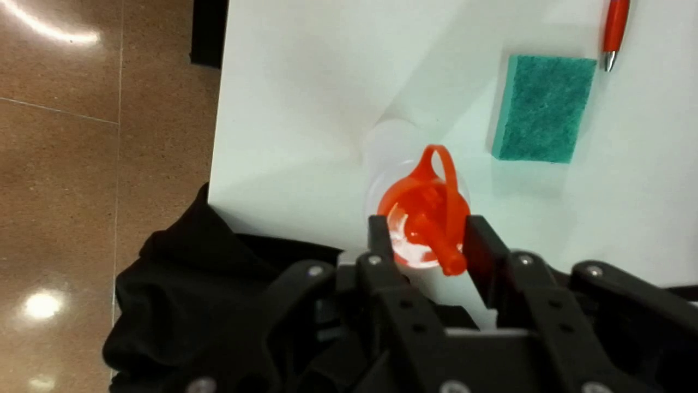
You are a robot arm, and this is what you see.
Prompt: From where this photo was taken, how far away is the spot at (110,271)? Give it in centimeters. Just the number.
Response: 121.4

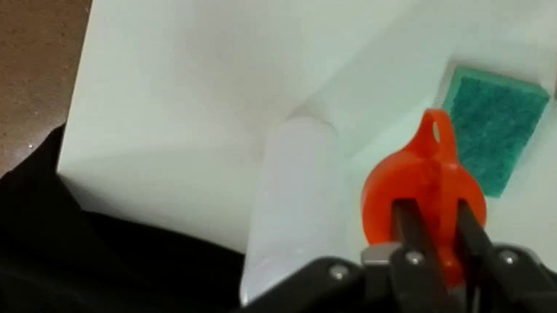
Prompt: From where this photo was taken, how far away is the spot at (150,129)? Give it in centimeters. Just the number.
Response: 37.5

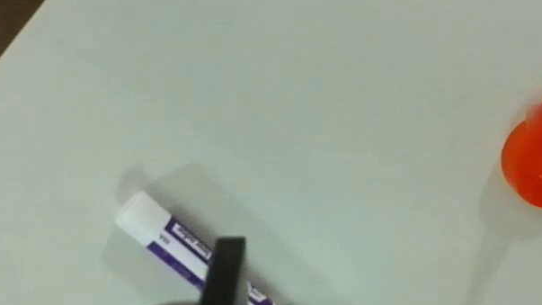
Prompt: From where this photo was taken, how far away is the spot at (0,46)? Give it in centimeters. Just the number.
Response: 100.9

